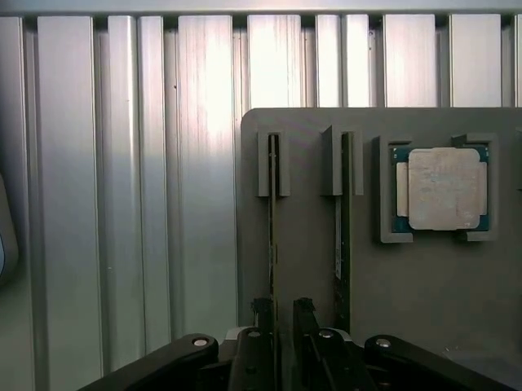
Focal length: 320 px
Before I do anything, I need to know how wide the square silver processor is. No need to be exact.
42 mm
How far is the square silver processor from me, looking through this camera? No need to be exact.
168 mm
